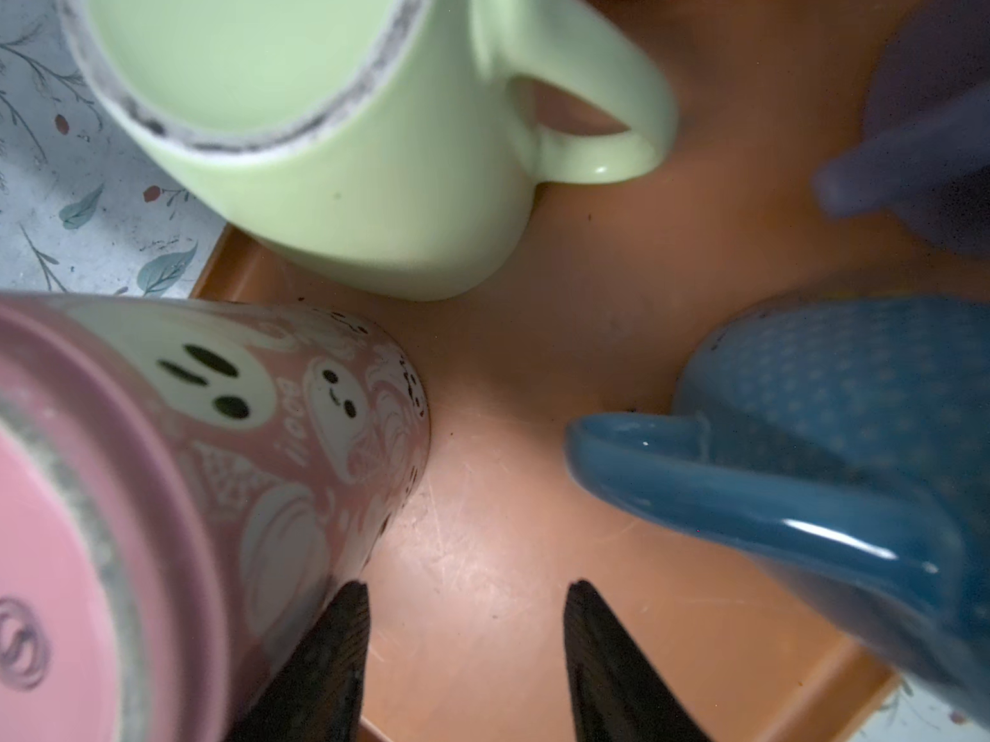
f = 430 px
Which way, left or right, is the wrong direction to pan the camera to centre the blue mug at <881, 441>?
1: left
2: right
1: left
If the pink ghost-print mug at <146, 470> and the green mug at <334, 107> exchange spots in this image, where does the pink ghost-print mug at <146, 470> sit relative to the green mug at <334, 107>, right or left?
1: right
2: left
1: right
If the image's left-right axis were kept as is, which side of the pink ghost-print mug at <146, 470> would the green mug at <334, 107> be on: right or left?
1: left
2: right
2: right
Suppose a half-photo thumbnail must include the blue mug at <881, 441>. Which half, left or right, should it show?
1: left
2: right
2: right
